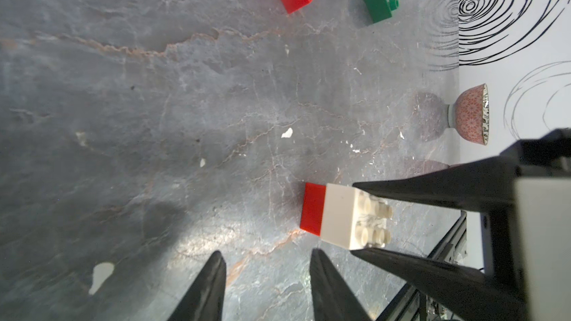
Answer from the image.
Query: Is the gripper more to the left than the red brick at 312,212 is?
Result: Yes
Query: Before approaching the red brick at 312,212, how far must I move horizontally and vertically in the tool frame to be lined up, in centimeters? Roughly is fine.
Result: 3 to the right, then 3 down
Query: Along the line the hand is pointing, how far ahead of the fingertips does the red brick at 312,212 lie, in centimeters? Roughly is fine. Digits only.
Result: 5
